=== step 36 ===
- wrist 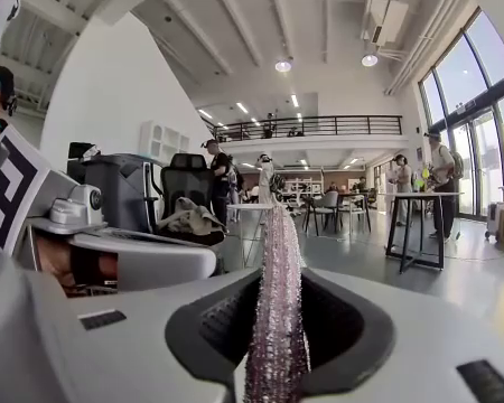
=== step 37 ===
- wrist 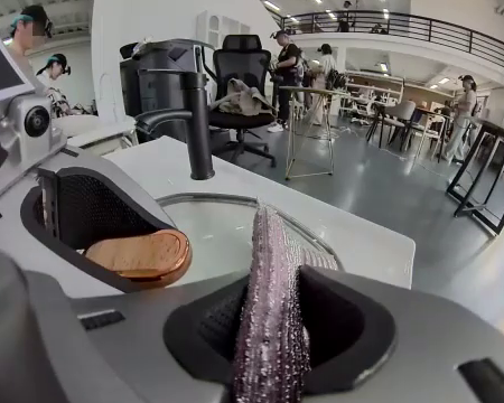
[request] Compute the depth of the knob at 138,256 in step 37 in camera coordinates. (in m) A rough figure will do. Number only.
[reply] 0.1
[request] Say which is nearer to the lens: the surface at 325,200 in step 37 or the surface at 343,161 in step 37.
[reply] surface at 325,200 in step 37
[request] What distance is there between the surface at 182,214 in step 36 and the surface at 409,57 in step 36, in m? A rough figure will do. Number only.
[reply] 6.4
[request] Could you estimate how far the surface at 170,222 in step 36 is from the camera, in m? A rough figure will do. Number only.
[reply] 1.4
